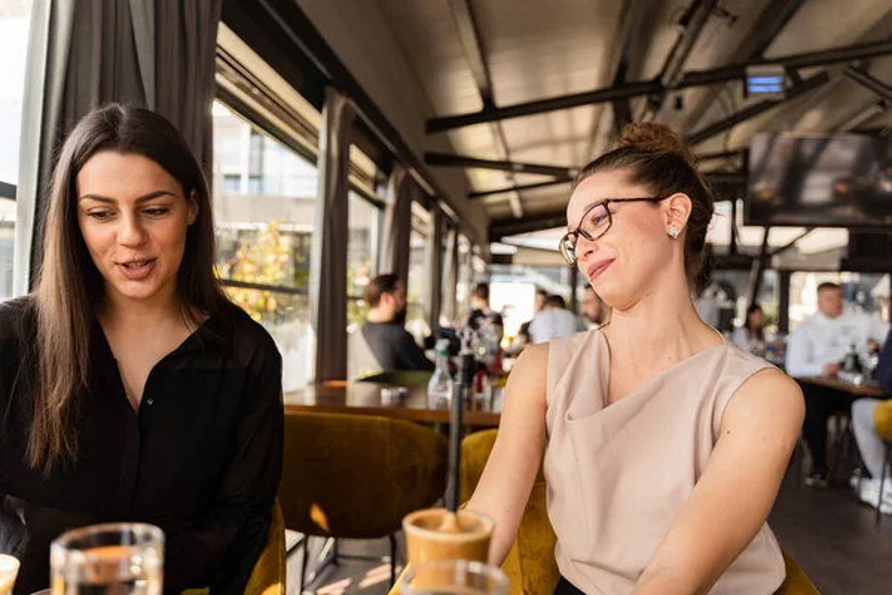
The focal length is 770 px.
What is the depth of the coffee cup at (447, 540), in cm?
69.4
